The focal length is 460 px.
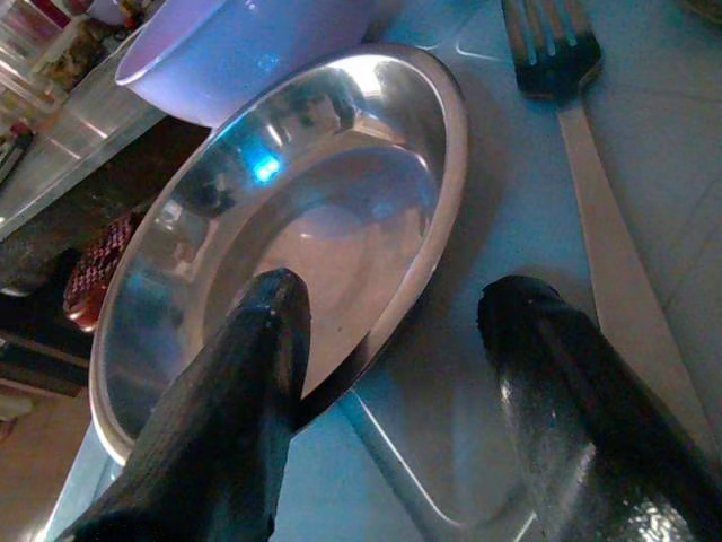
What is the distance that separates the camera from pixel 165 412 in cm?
6.1

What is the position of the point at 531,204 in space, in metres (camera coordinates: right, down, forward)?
(0.042, -0.014, 0.111)

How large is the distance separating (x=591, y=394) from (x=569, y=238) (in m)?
0.048

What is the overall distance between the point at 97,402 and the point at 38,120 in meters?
0.966

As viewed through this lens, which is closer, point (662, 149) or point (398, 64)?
point (662, 149)

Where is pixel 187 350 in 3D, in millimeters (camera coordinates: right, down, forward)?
(-67, 33, 178)

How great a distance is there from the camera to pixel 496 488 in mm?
83

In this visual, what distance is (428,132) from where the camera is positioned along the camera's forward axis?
0.143 metres

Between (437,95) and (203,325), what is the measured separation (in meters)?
0.124

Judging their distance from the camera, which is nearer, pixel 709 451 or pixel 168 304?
pixel 709 451

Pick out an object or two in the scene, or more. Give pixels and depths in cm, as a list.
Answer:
- fork (587, 148): 10.7 cm

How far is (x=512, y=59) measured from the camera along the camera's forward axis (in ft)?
0.434

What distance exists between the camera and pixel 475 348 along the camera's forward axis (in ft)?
0.330

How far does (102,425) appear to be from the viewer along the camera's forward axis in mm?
135

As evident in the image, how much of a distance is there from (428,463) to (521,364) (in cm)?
3.1

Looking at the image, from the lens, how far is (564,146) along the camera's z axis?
113 mm

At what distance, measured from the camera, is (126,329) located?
0.170 metres

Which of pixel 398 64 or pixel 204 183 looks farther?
pixel 204 183
